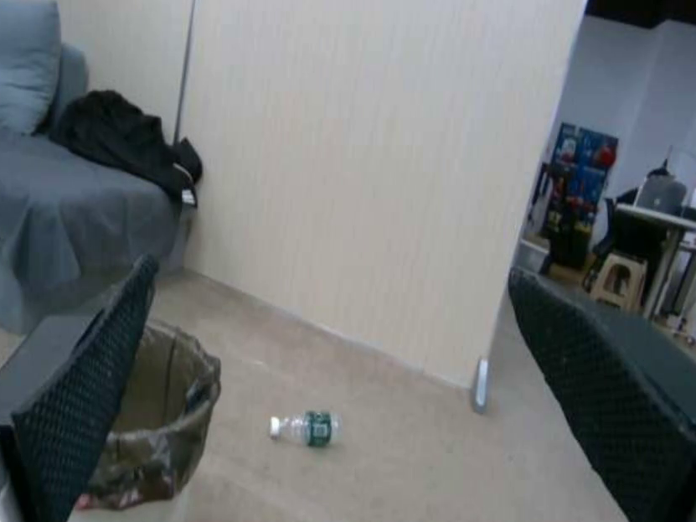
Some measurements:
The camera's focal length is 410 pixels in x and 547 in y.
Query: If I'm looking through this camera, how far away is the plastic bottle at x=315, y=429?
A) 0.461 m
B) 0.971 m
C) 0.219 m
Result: B)
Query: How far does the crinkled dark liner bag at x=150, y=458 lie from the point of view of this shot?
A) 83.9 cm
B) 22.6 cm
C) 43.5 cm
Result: C)
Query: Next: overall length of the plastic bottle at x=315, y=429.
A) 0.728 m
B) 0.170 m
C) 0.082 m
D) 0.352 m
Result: B)
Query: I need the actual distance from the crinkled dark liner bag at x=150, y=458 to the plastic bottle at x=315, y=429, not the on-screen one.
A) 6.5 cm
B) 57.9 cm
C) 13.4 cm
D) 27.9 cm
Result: B)
